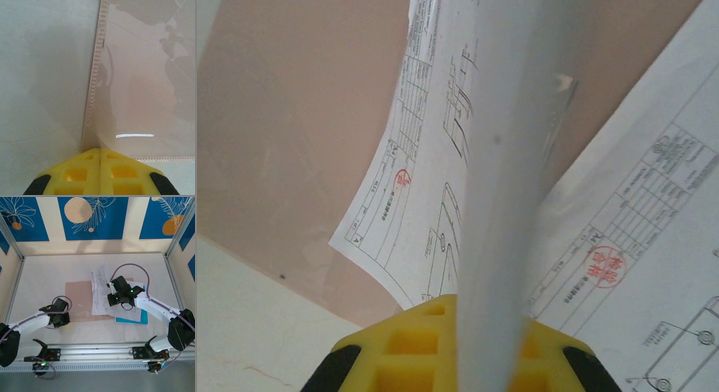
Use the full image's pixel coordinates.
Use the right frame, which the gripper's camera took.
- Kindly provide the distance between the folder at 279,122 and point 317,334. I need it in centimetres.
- 16.0 cm
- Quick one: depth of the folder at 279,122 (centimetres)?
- 24.4 cm
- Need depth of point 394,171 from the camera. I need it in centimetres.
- 22.1 cm
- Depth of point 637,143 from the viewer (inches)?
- 7.4 in
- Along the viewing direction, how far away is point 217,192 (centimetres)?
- 25.4 cm
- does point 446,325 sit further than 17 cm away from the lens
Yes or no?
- no
